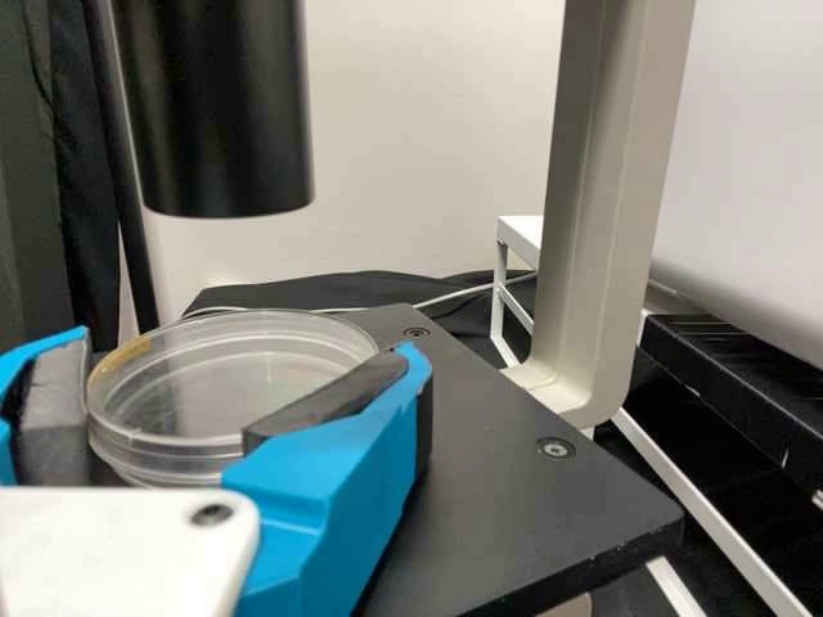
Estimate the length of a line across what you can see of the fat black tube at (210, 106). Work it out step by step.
True size ≈ 4.3 cm
Edge pixels: (129, 112), (306, 101)
Size in the image = √((306 - 129)² + (112 - 101)²) = 177 px
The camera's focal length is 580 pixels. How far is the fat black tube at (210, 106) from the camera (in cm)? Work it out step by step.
Distance from the camera = focal length × true size / size in the image = 580 × 4.3 / 177 = 14.1 cm
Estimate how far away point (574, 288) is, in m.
0.225
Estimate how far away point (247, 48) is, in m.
0.133
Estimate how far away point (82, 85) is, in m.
0.775
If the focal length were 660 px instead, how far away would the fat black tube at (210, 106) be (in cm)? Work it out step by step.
Distance from the camera = focal length × true size / size in the image = 660 × 4.3 / 177 = 16.0 cm
